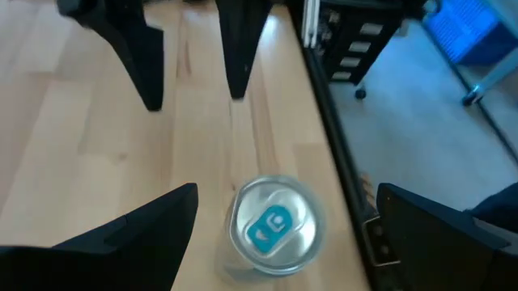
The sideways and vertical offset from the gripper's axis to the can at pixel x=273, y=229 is 0.4 centimeters to the left and 2.6 centimeters down.
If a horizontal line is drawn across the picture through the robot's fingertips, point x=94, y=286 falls below it.
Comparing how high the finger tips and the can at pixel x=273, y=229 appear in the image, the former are higher.
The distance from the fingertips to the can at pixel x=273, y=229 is 2.9 centimeters.
